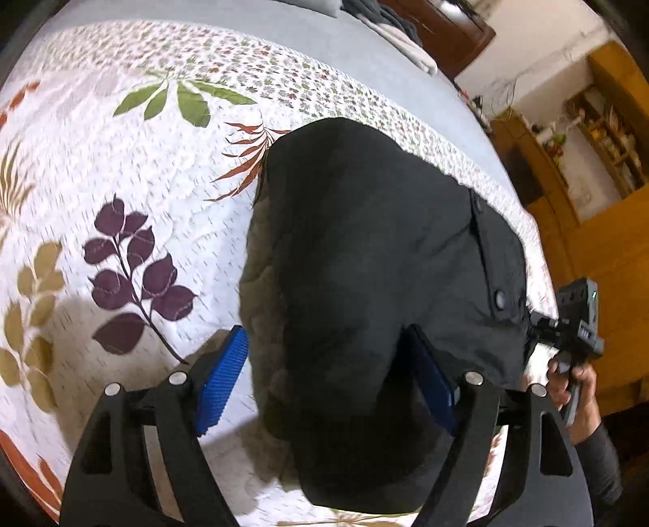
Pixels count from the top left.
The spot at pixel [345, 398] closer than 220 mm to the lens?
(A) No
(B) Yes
B
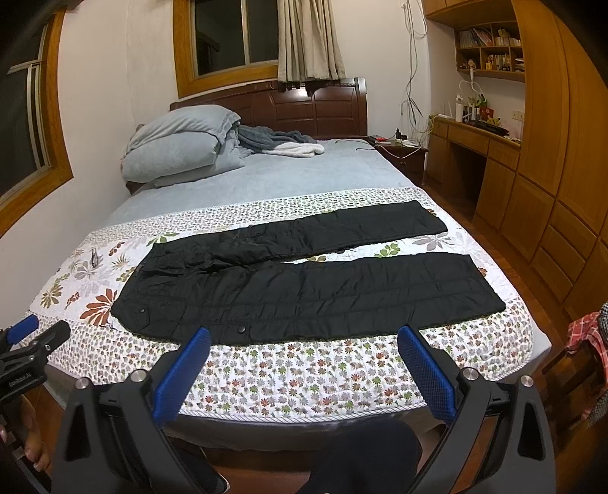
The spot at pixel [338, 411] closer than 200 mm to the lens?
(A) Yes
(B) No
B
